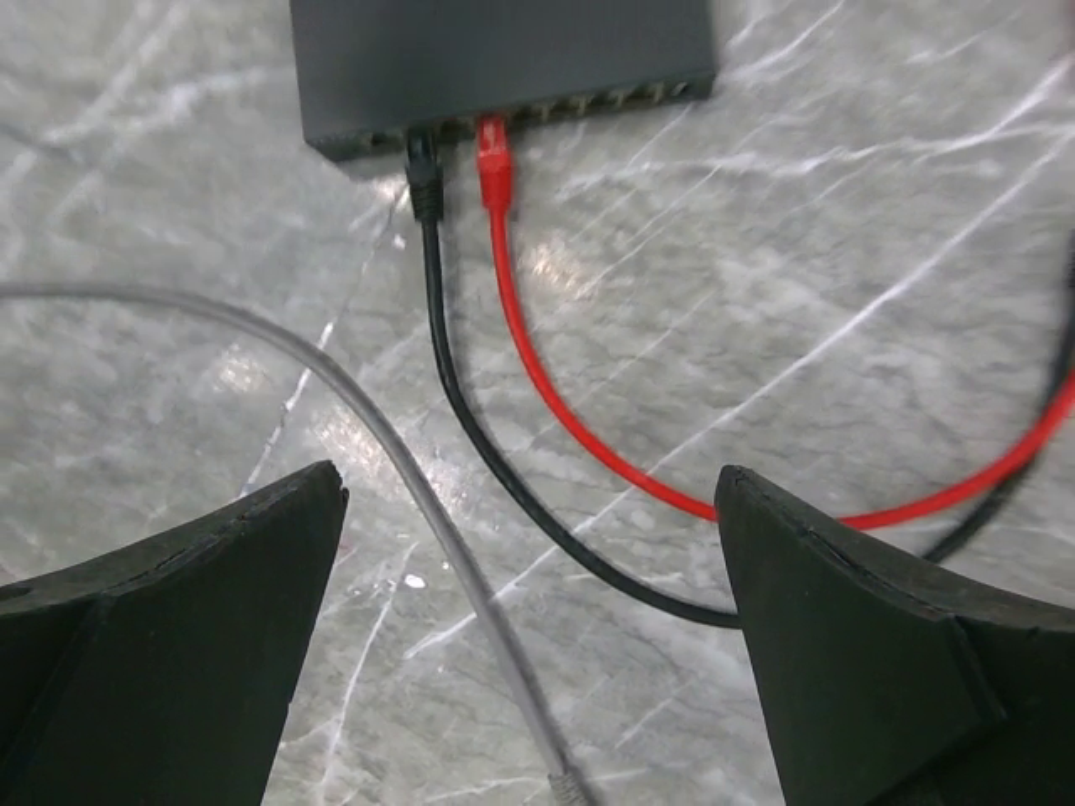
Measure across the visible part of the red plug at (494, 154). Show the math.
Actual size ≈ 3.7 cm
Edge pixels: (494, 116), (494, 214)
Size in the image = 214 - 116 = 98 px
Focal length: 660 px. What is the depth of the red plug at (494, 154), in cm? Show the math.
Depth = focal length · actual size / size in the image = 660 · 3.7 / 98 = 24.9 cm
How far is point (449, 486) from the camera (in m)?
0.27
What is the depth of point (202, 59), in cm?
28.8
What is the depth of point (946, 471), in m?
0.25
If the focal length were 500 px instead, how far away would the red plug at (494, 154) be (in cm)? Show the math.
Depth = focal length · actual size / size in the image = 500 · 3.7 / 98 = 18.9 cm
